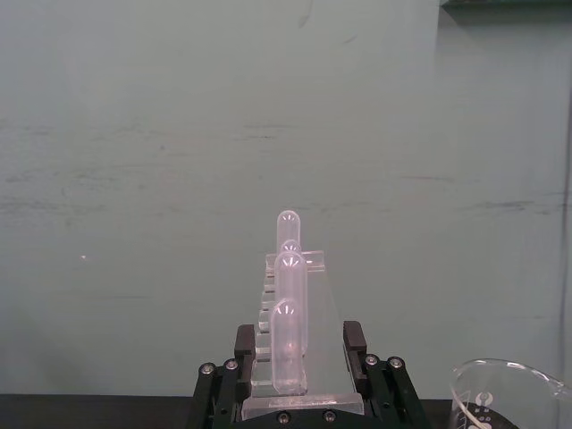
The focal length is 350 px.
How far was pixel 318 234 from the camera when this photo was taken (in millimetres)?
625

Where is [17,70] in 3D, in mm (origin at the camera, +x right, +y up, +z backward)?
(-431, 235, -563)

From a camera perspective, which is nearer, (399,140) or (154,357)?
(399,140)

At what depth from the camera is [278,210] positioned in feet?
2.02

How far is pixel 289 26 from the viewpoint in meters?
0.53

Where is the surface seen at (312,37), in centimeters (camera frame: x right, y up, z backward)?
(4.3, 27.3, -53.8)

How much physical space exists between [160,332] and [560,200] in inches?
30.64

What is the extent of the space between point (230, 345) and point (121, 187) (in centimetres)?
37.1

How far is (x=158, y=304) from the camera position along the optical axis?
685mm

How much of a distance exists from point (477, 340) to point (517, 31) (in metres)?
0.55

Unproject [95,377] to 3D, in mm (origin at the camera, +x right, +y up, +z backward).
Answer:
(-403, -346, -743)

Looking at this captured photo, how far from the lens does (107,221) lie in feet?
2.08

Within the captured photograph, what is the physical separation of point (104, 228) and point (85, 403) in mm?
322

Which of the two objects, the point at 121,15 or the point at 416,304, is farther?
the point at 416,304

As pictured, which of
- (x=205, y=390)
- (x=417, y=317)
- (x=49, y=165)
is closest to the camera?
(x=205, y=390)

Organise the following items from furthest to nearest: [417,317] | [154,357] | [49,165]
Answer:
[154,357] > [417,317] > [49,165]

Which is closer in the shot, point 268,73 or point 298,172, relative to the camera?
point 268,73

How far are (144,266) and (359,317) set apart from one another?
42.0cm

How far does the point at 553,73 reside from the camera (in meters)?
0.55

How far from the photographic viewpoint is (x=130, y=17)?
535mm

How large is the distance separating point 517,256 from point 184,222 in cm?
60.4

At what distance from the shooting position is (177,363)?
0.73 m

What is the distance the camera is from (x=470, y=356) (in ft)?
2.29
